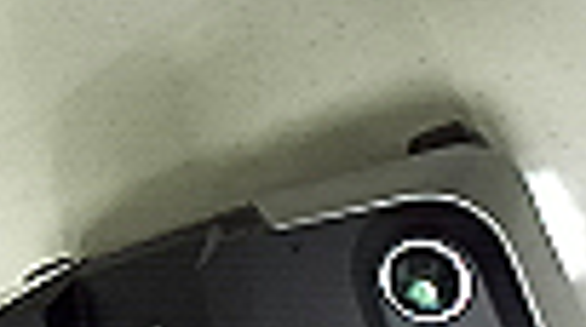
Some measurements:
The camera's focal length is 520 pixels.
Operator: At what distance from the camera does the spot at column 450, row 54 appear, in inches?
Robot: Approximately 23.4 inches.
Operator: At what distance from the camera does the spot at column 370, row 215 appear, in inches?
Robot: Approximately 13.6 inches.
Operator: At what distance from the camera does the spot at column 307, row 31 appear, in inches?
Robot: Approximately 25.6 inches.
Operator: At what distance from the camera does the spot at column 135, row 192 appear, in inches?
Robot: Approximately 30.3 inches.
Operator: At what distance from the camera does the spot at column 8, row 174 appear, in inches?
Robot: Approximately 34.0 inches.
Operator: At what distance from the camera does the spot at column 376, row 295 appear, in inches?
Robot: Approximately 13.7 inches.
